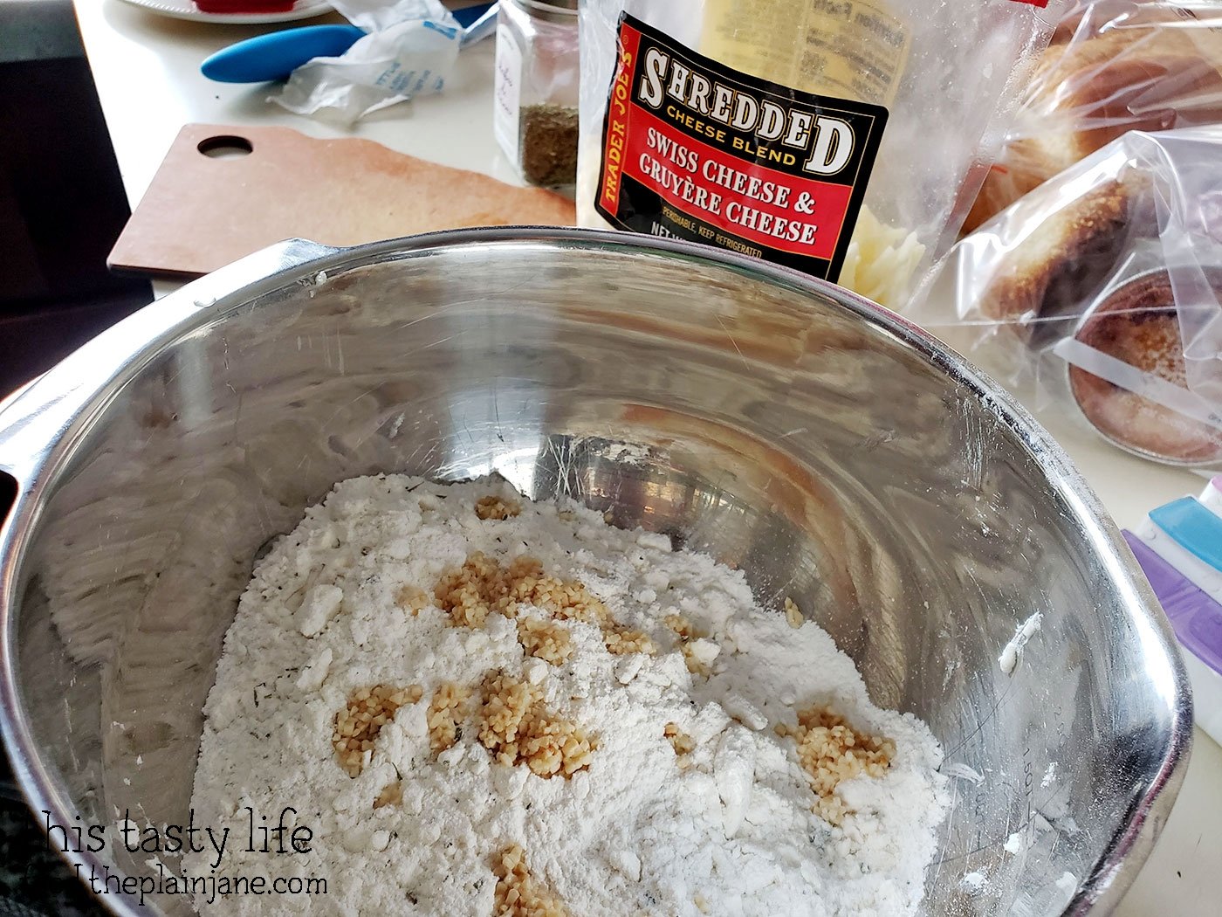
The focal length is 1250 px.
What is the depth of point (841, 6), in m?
0.501
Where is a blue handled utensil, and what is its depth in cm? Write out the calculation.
Location: (278, 52)
Endpoints: (201, 71), (363, 32)
Size in pixels = sqrt((363 - 201)^2 + (71 - 32)^2) = 167 px
True size ≈ 9.4 cm
Distance from the camera = focal length * true size / size in pixels = 1250 * 9.4 / 167 = 70.4 cm
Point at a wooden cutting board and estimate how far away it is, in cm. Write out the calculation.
Location: (305, 198)
Endpoints: (133, 213), (566, 198)
Size in pixels = sqrt((566 - 133)^2 + (213 - 198)^2) = 433 px
True size ≈ 22.4 cm
Distance from the camera = focal length * true size / size in pixels = 1250 * 22.4 / 433 = 64.7 cm
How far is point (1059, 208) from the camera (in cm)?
55.6
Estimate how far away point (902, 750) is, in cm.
48.7
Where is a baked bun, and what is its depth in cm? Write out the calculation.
Location: (1060, 257)
Endpoints: (998, 320), (1136, 182)
Size in pixels = sqrt((1136 - 998)^2 + (320 - 182)^2) = 195 px
True size ≈ 8.7 cm
Distance from the camera = focal length * true size / size in pixels = 1250 * 8.7 / 195 = 55.8 cm
